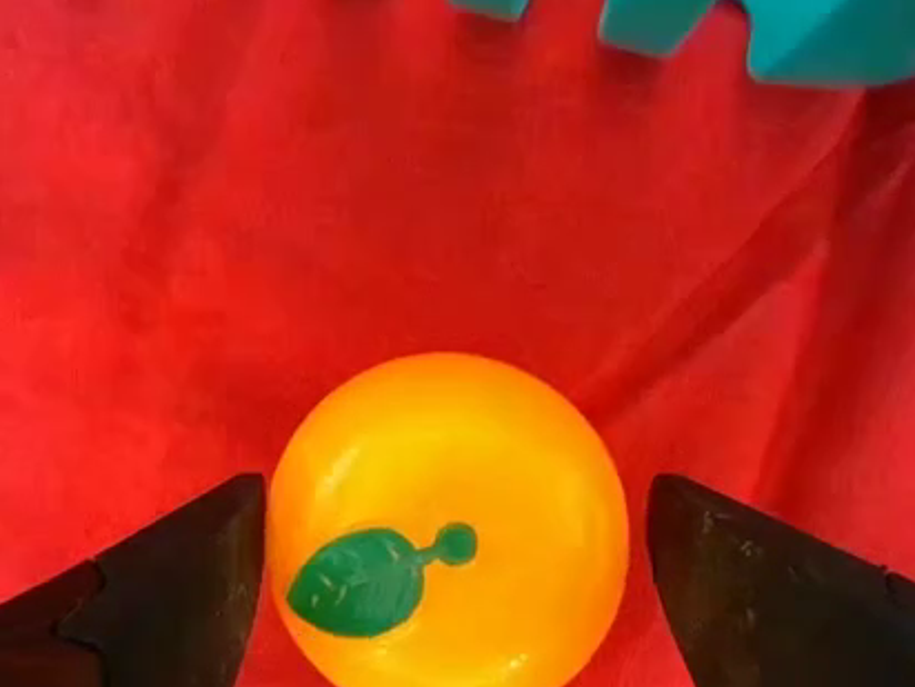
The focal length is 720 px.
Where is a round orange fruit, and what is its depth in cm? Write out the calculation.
Location: (445, 536)
Edges: (267, 539), (625, 539)
Size in pixels = 625 - 267 = 358 px
True size ~ 5.0 cm
Distance = focal length * true size / size in pixels = 720 * 5.0 / 358 = 10.1 cm
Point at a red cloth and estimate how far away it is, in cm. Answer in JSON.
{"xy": [69, 210], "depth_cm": 13.5}
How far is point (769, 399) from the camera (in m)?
0.125
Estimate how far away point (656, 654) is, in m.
0.125
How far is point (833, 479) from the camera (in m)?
0.123
